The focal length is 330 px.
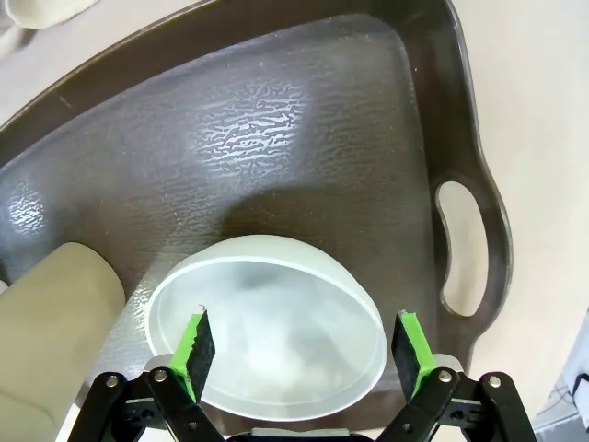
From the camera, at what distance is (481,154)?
0.12 meters

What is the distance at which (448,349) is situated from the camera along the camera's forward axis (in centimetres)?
20.0

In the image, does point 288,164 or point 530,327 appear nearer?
point 288,164

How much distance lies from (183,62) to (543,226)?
0.22 meters

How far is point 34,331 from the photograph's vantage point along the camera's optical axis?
0.13 m

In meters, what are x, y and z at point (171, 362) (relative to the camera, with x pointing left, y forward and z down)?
(0.043, 0.103, 0.046)

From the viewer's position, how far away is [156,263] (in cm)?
19.5

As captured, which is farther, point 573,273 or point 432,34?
point 573,273

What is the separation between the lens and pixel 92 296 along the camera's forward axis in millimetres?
175

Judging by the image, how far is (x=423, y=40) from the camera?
116mm

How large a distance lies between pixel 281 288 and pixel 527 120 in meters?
0.16

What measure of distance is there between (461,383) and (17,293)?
0.693 ft

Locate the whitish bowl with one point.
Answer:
[266,322]

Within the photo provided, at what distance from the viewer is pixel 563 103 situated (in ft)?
0.43

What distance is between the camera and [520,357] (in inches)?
8.82

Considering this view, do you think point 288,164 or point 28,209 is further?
point 28,209

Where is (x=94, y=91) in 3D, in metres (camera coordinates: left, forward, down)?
(0.100, 0.136, -0.068)

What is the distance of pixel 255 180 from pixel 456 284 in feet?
0.42
